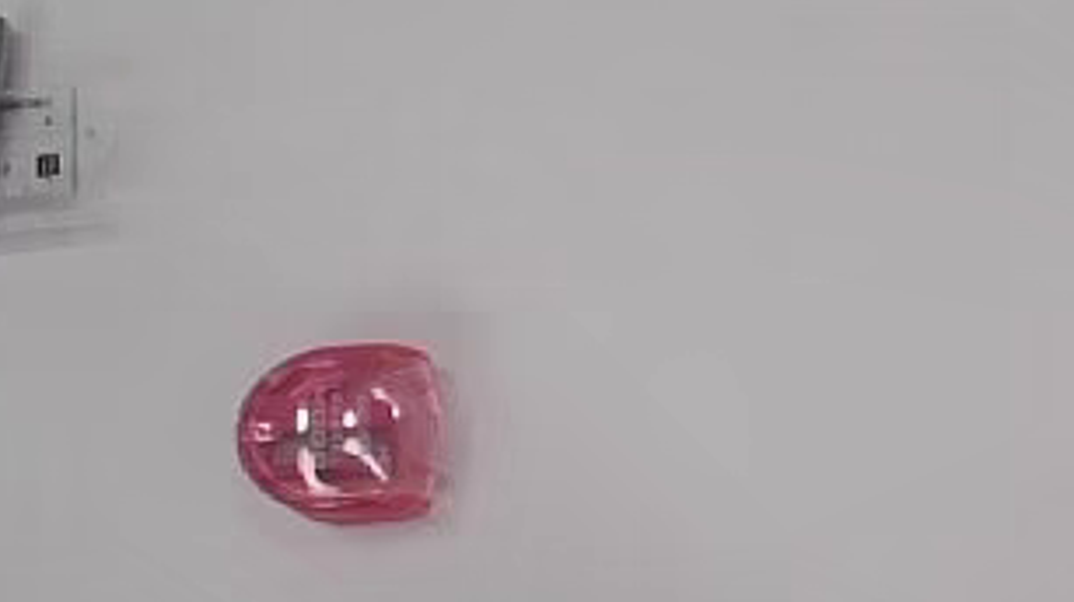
To fit around the pink sharpener at (x=337, y=439), the fingers should spread 4.2 centimetres.
